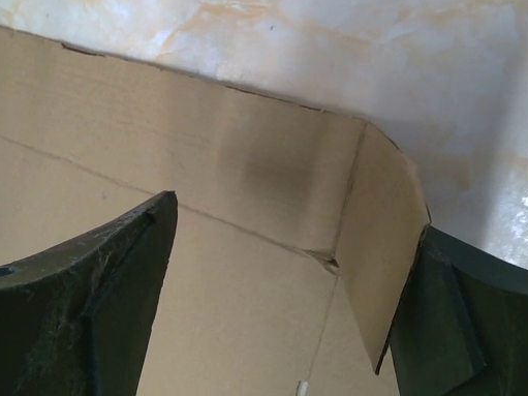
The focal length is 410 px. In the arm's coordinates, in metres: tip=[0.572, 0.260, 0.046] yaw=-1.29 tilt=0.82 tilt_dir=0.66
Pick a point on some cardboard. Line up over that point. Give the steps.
Cardboard: at (64, 136)
Spot straight below the gripper: (283, 195)
Offset right in the picture ≈ -0.119 m
Offset up in the picture ≈ 0.020 m
Picture right, in the arm's axes = (cos(yaw), sin(yaw)) = (cos(-1.29), sin(-1.29)) = (0.277, -0.961)
Picture up, in the arm's axes = (-sin(yaw), cos(yaw)) = (0.961, 0.277)
Move = offset right × picture right + offset up × picture up = -0.119 × (0.277, -0.961) + 0.020 × (0.961, 0.277) = (-0.014, 0.120) m
Goal = tip + move = (0.572, 0.260) + (-0.014, 0.120) = (0.558, 0.380) m
Distance to move = √((-0.014)² + 0.120²) = 0.121 m
Lined up to begin with (within 0.02 m)? 0.121 ≥ 0.02, so no
